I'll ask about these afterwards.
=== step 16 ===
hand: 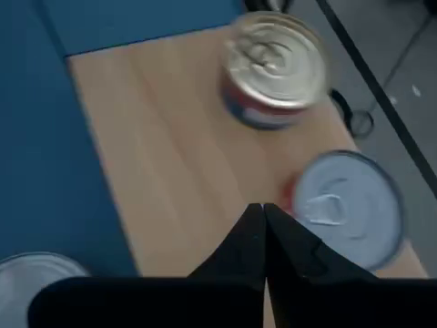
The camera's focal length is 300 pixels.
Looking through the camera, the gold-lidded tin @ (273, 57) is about 22.1 centimetres away.
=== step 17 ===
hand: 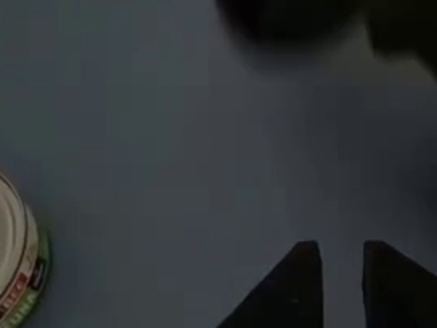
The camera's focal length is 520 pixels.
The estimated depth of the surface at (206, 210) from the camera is 25.6 centimetres.
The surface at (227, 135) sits 27.7 centimetres from the camera.
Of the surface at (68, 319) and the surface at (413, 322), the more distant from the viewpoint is the surface at (68, 319).
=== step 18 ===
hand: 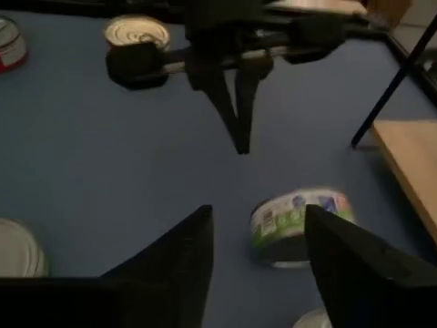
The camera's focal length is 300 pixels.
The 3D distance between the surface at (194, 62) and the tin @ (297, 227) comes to 14.7 centimetres.
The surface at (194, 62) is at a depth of 23.3 centimetres.
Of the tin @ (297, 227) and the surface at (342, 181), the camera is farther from the surface at (342, 181).
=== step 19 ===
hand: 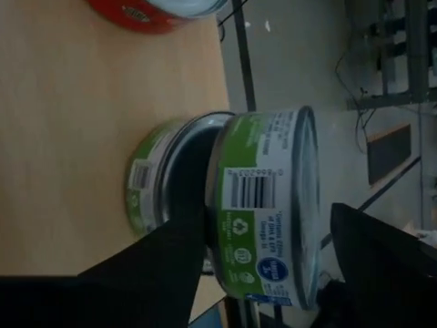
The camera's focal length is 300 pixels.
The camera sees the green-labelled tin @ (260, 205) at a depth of 9.6 centimetres.
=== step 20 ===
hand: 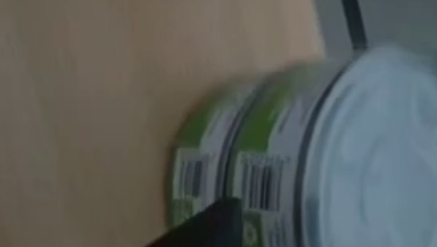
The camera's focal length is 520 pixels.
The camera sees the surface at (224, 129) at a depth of 14.5 centimetres.
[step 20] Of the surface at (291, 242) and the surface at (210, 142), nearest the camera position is the surface at (291, 242).
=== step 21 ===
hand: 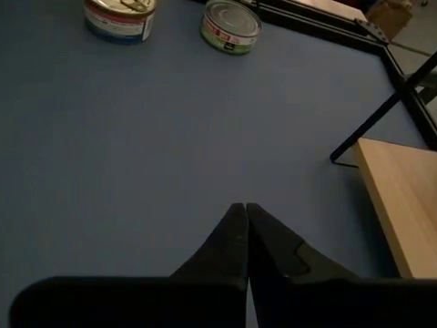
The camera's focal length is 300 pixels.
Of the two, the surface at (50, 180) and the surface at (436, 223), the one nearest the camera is the surface at (50, 180).
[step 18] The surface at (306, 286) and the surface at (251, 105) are 16.4 centimetres apart.
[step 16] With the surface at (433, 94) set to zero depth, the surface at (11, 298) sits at -129.0 centimetres.
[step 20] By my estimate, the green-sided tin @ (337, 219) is 12.3 centimetres from the camera.
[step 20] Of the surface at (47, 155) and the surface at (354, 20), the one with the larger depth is the surface at (354, 20).
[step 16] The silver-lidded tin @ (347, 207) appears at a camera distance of 20.2 centimetres.
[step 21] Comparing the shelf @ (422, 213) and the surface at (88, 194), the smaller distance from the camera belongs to the surface at (88, 194).
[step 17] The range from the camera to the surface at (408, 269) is 8.4 centimetres.
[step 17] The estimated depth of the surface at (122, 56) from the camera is 31.1 centimetres.
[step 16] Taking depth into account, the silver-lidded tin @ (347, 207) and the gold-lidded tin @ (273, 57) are 12.2 centimetres apart.
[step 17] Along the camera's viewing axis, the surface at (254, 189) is 25.9 centimetres out.
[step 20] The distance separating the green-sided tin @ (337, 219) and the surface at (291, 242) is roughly 1.3 centimetres.
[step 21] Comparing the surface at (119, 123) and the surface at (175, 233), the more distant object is the surface at (119, 123).
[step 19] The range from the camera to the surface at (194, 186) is 13.4 centimetres.
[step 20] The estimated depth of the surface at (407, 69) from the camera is 14.0 centimetres.
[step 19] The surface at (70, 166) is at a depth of 13.5 centimetres.
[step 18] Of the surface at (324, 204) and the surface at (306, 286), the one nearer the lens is the surface at (324, 204).
